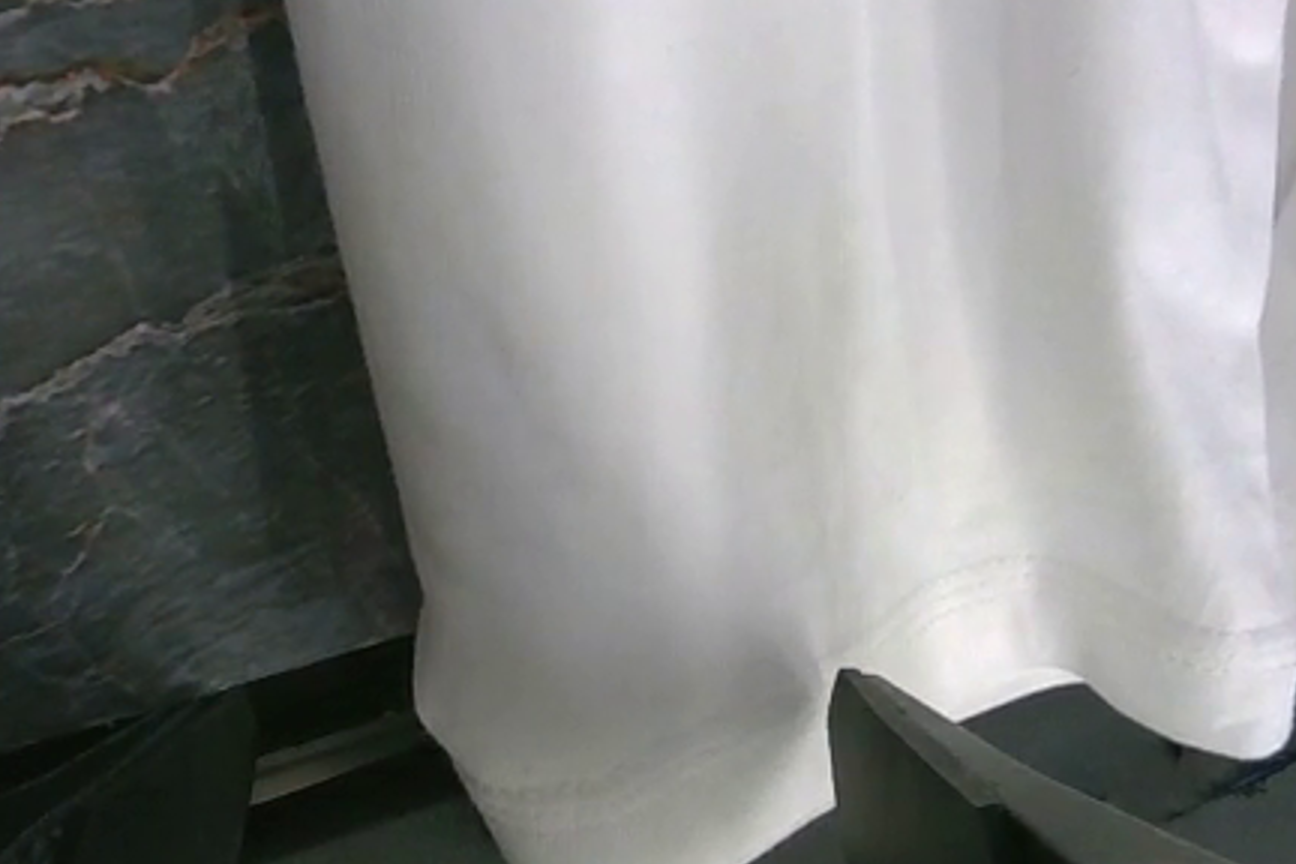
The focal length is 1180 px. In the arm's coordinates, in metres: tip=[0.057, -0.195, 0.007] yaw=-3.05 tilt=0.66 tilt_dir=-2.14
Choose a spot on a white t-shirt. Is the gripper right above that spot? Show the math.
White t-shirt: at (913, 262)
Going straight down, the gripper lands at: (535, 711)
Gap right in the picture ≈ 0.050 m
Gap up in the picture ≈ 0.054 m
Picture right, in the arm's axes = (cos(yaw), sin(yaw)) = (cos(-3.05), sin(-3.05)) = (-0.996, -0.091)
Picture up, in the arm's axes = (-sin(yaw), cos(yaw)) = (0.091, -0.996)
Move = gap right × picture right + gap up × picture up = 0.050 × (-0.996, -0.091) + 0.054 × (0.091, -0.996) = (-0.045, -0.058) m
New position = tip + move = (0.057, -0.195) + (-0.045, -0.058) = (0.012, -0.253) m
Length of the move = √((-0.045)² + (-0.058)²) = 0.073 m
Lined up (within 0.02 m)? 0.073 ≥ 0.02, so no
